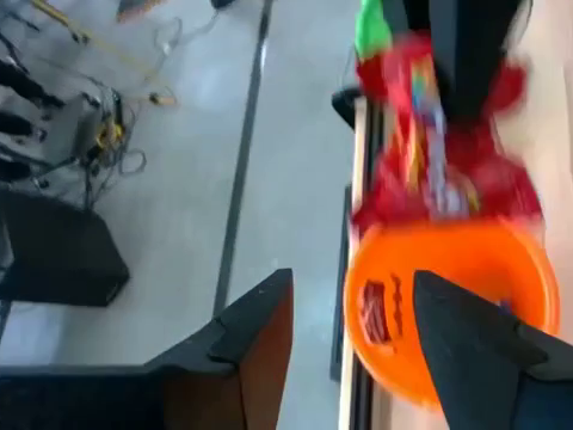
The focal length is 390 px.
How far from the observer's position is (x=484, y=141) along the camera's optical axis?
120mm

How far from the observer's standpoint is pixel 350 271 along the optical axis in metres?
0.347

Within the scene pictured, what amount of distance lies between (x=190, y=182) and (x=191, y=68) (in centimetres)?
78.4

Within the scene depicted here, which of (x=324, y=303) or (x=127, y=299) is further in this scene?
(x=127, y=299)

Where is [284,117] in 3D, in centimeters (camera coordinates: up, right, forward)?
(46.3, -0.5, 185.3)

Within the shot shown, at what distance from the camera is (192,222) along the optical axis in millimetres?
2042

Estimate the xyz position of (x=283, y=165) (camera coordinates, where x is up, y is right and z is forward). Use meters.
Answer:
(0.225, -0.010, 1.774)

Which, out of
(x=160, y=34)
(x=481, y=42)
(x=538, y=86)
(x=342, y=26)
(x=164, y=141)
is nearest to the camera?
(x=481, y=42)

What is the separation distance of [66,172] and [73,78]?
902 mm

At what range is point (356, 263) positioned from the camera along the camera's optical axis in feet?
1.140

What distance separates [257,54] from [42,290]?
1593mm

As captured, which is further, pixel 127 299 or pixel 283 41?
pixel 127 299

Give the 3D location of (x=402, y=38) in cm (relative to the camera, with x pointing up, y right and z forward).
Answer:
(6.0, 3.9, 12.8)

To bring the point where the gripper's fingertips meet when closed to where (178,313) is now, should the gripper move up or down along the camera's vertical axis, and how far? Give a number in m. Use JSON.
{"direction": "down", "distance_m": 0.459}

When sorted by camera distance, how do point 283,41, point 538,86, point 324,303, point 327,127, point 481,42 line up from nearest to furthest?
point 481,42, point 538,86, point 324,303, point 327,127, point 283,41

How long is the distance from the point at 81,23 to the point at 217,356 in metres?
4.326

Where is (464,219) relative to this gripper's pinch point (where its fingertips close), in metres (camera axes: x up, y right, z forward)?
(0.019, 0.043, 0.022)

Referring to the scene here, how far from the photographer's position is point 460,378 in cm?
7.6

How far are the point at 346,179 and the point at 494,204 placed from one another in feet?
4.685

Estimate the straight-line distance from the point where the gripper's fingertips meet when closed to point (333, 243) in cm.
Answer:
140.4

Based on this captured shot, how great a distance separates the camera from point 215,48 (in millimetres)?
2357

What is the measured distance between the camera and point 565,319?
13.66 inches

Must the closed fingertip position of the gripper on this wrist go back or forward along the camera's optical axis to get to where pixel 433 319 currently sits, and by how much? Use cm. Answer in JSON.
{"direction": "back", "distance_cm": 2.0}

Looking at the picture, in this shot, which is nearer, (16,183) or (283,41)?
(283,41)

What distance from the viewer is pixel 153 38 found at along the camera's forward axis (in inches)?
110.54

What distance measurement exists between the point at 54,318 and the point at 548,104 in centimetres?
289.0

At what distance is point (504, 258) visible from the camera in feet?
1.123
